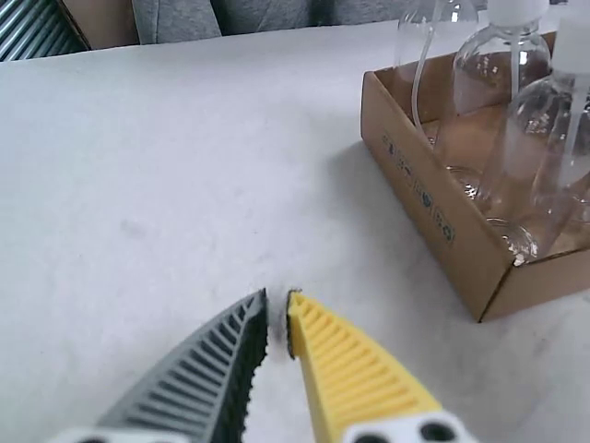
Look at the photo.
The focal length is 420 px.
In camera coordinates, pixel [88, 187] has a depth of 29.4cm.
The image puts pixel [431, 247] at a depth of 24.0cm.
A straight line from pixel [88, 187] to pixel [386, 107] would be 21.2cm long.
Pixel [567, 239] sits 23.3cm from the camera.
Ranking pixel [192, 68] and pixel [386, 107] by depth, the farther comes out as pixel [192, 68].
